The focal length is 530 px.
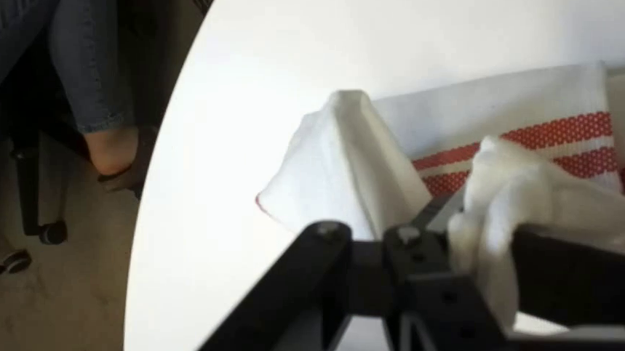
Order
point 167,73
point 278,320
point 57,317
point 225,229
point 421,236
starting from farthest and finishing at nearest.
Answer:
point 57,317, point 167,73, point 225,229, point 421,236, point 278,320

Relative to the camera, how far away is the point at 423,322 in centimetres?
9.3

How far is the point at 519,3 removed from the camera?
240 millimetres

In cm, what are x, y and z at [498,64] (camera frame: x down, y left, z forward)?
(-5.4, -9.0, 24.8)

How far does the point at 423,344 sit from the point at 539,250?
0.045 metres

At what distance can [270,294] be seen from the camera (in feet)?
0.351

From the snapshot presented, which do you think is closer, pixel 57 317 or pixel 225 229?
pixel 225 229

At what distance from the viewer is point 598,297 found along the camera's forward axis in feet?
0.312

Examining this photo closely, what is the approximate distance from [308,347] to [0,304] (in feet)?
6.973

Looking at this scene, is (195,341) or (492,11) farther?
(195,341)

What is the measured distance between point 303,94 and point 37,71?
3.964 feet

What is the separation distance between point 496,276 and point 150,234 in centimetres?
32.2

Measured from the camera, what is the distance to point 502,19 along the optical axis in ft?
0.802

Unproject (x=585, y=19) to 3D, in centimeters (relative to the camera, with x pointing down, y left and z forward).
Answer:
(-7.0, -12.3, 22.7)

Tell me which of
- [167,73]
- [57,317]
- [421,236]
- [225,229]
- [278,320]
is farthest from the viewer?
[57,317]

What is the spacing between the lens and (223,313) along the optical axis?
1.184ft

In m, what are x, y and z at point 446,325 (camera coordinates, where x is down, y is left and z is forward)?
(0.026, -0.023, 0.091)

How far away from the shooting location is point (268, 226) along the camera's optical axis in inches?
13.12

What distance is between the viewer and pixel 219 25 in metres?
0.331

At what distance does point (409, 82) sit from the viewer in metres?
0.273

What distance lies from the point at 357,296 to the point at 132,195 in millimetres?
1514

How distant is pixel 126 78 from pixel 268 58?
1021mm

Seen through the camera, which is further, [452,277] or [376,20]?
[376,20]
